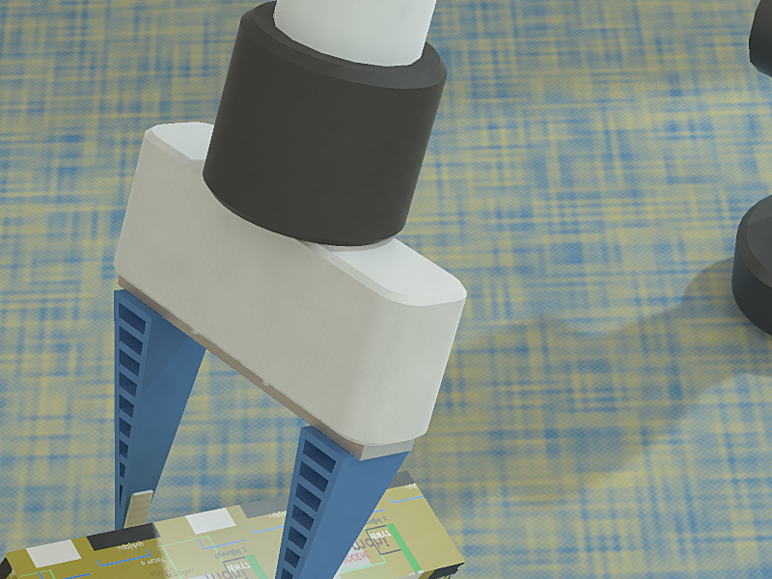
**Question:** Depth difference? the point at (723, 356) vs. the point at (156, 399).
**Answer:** 12.5 in

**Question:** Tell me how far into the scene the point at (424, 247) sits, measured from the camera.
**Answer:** 48.4 in

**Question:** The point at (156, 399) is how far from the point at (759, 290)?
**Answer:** 15.4 in

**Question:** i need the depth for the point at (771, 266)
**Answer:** 45.9 in

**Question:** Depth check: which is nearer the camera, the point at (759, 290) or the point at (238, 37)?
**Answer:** the point at (238, 37)

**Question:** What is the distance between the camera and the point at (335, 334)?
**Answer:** 30.7 in

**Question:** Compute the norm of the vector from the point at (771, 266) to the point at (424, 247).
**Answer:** 6.4 in

